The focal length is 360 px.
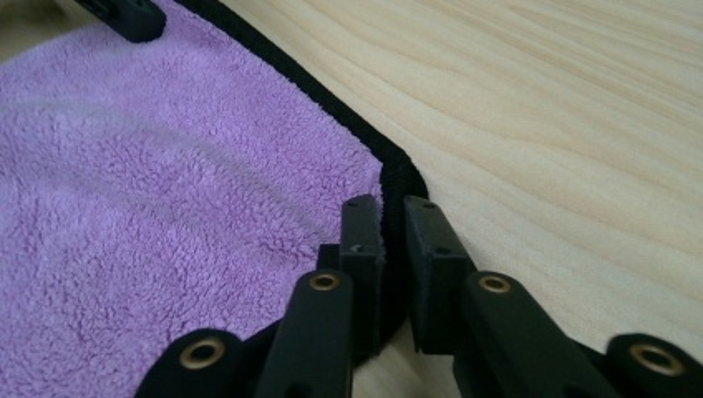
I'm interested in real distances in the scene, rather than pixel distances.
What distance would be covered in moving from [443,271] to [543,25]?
0.453 feet

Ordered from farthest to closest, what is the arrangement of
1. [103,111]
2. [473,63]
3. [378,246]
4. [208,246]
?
[473,63]
[103,111]
[208,246]
[378,246]

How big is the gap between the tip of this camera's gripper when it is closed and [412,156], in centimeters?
3.2

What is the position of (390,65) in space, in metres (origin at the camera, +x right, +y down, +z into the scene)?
(0.017, -0.057, 0.153)

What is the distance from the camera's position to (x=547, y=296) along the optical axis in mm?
101

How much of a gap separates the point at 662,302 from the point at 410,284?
0.07 metres

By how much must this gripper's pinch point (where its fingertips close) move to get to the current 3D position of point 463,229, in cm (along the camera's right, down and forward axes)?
(2.7, 0.1, 0.1)

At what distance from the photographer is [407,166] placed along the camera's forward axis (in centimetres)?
10.7

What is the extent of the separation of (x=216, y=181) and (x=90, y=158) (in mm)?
44

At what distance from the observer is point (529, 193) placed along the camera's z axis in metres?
0.12

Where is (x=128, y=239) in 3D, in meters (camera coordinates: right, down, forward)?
(-0.061, 0.011, 0.098)

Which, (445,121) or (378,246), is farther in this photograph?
(445,121)

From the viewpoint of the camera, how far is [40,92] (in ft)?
0.48

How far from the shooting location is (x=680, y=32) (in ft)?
0.47

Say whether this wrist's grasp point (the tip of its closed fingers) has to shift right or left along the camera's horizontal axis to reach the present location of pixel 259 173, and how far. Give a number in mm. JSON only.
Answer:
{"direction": "left", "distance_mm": 36}

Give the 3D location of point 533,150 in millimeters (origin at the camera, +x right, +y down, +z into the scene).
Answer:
(64, -17, 125)

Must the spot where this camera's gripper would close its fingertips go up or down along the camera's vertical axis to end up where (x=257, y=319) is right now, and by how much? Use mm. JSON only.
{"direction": "down", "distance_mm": 20}

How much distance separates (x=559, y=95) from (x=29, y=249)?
7.09 inches

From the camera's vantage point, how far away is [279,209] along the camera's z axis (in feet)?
0.32

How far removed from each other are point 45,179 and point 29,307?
41mm

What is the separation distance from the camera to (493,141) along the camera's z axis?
0.13 m

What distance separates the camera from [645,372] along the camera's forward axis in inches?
2.00

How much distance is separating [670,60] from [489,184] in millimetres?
91

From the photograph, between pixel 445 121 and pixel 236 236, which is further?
pixel 445 121

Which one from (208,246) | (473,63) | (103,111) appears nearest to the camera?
(208,246)

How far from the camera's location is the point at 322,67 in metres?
0.16

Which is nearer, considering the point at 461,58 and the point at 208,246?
the point at 208,246
